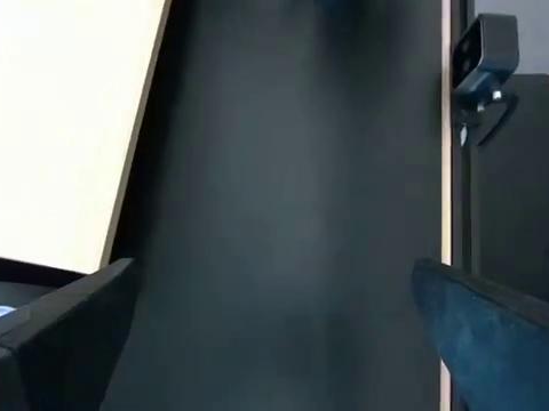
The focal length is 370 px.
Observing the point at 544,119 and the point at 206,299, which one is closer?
the point at 206,299

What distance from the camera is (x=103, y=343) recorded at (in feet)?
0.267

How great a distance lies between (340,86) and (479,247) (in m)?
0.172

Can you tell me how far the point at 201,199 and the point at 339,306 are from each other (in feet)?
0.449

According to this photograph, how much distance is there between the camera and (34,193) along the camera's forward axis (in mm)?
263

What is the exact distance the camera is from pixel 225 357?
271 mm

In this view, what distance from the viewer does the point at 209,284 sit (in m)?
0.285

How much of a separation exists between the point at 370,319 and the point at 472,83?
0.637ft

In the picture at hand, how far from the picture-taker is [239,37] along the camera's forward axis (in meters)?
0.347

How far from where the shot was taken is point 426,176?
1.006ft

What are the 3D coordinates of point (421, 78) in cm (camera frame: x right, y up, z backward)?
(12.6, 11.0, -33.1)

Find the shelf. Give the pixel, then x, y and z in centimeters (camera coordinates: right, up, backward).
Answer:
[10,126], at (-21.2, 6.4, -27.9)

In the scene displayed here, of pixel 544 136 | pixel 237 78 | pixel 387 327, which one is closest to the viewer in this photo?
pixel 387 327

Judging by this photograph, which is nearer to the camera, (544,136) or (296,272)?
(296,272)

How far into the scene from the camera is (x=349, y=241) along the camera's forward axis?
0.293m

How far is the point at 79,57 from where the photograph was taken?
295 millimetres

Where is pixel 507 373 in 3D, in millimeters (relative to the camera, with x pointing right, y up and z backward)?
(46, -34, -77)

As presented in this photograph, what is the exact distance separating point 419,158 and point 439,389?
0.568ft
